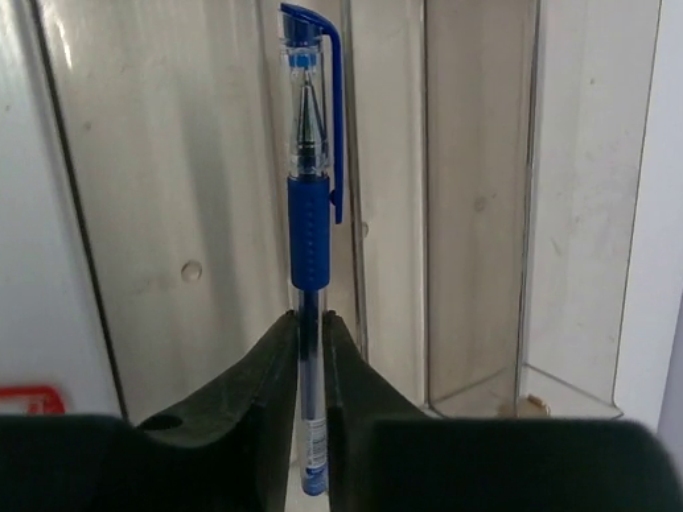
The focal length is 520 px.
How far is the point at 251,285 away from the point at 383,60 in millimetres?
111

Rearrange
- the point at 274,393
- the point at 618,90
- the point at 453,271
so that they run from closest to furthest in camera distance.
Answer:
1. the point at 274,393
2. the point at 453,271
3. the point at 618,90

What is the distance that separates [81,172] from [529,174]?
224mm

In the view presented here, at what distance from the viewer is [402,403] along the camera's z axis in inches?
3.42

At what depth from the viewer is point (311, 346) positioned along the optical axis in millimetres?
141

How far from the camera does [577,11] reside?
0.28 metres

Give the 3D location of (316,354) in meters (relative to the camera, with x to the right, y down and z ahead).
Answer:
(-0.007, 0.027, 0.142)

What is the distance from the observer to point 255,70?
0.19 metres

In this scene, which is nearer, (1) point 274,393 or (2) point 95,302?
(1) point 274,393

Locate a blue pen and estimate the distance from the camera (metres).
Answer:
[312, 210], 0.127 metres

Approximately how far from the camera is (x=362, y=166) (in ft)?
0.75

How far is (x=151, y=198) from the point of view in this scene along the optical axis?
18.5 cm

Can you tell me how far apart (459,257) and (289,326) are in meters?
0.16

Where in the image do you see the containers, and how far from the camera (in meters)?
(134, 145), 0.178 meters

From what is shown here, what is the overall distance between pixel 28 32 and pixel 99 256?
74 millimetres

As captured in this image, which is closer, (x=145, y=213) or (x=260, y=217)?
(x=145, y=213)

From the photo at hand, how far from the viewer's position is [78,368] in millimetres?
186

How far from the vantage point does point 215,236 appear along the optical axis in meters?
0.20

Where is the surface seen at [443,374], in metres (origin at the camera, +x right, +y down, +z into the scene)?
(0.056, 0.066, 0.288)
